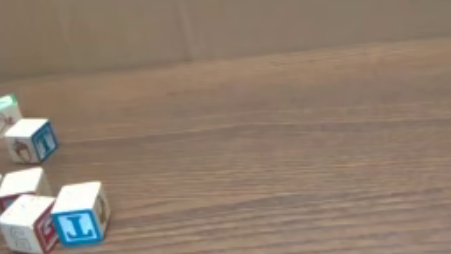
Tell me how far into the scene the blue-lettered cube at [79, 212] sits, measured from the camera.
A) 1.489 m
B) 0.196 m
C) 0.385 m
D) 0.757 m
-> C)
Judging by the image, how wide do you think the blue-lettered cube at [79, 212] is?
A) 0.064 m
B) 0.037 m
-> B)
